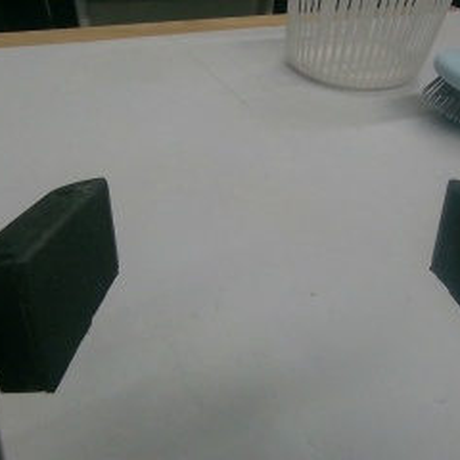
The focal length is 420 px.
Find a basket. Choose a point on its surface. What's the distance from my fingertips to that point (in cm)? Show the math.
Where the fingertips would meet: pixel (275, 212), depth ≈ 10.8 cm
Basket: pixel (359, 43), depth ≈ 31.5 cm
Ahead = object depth - fingertip depth = 31.5 - 10.8 = 20.7 cm
Right of the fingertips ≈ 7.3 cm
Down from the fingertips ≈ -13.8 cm
Straight-line distance = √(ahead² + right² + down²) = √(20.7² + 7.3² + (-13.8)²) = 25.9 cm
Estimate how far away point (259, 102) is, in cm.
31.2
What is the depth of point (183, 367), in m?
0.149
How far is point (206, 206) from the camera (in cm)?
21.7
